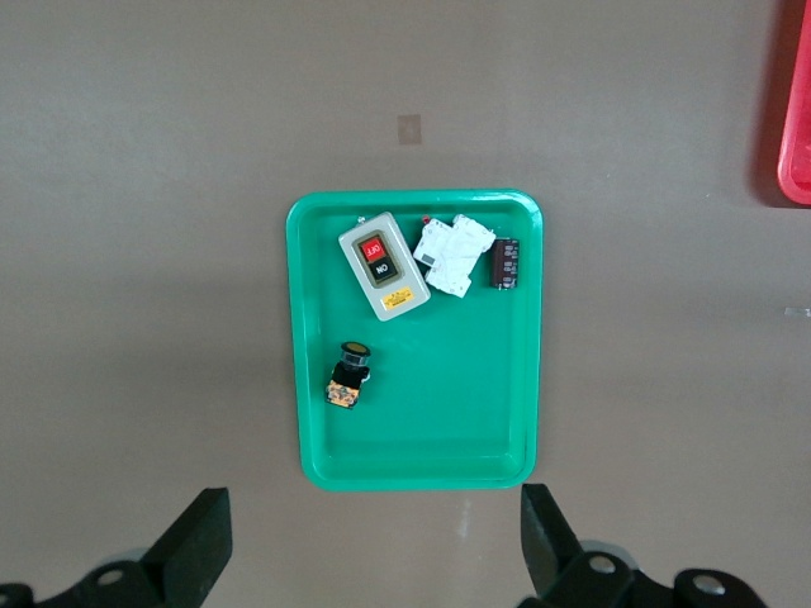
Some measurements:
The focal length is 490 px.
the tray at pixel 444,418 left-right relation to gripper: right
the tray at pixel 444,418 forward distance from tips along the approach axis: 39.9 centimeters
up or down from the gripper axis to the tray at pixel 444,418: down
